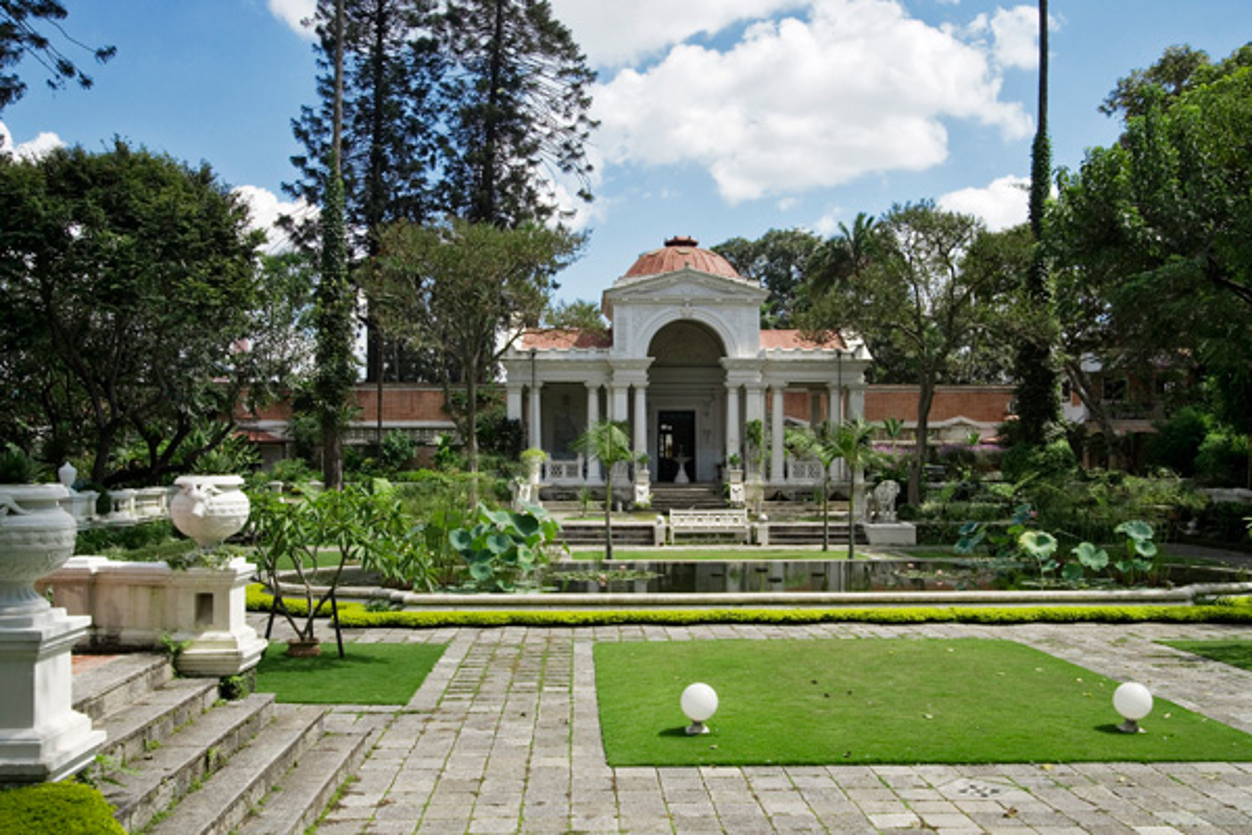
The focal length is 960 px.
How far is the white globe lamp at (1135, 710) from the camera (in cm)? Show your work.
Edges: (1132, 681), (1132, 733)
Physical size ≈ 39.0 cm
Size in the image = 733 - 681 = 52 px
Distance = focal length × physical size / size in the image = 960 × 39.0 / 52 = 720.0 cm
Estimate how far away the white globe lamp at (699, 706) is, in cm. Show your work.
Edges: (699, 682), (699, 735)
Physical size ≈ 38.7 cm
Size in the image = 735 - 682 = 53 px
Distance = focal length × physical size / size in the image = 960 × 38.7 / 53 = 701.0 cm
